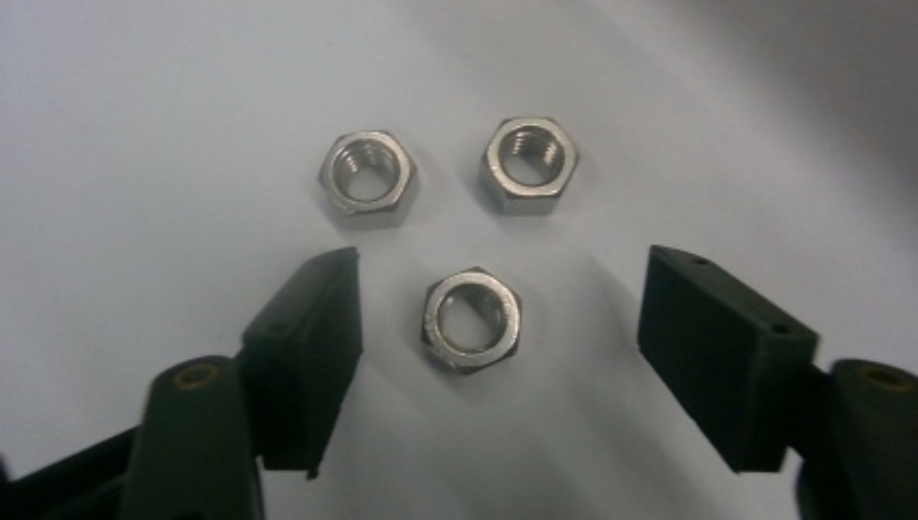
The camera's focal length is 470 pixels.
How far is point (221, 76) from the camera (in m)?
0.128
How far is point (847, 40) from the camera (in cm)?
13.2
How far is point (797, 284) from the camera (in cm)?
11.5
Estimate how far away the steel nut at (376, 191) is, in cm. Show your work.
Physical span: about 2.3 cm
Edge pixels: (348, 136), (393, 225)
Span in pixels = sqrt((393 - 348)^2 + (225 - 136)^2) = 100 px
Distance = focal length * physical span / span in pixels = 470 * 2.3 / 100 = 10.8 cm
